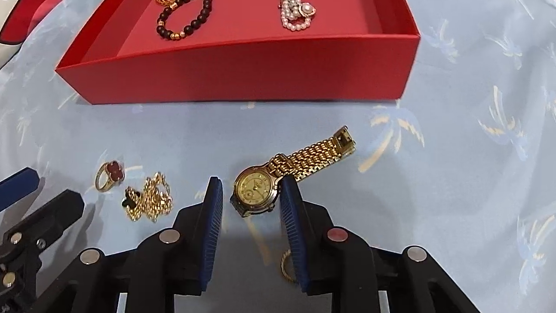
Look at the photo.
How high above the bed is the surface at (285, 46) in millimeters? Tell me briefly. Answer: The surface at (285, 46) is 47 millimeters above the bed.
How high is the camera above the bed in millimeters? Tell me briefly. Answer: The lens's height over the bed is 124 millimeters.
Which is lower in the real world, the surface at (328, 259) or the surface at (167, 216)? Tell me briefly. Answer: The one that's lower is the surface at (167, 216).
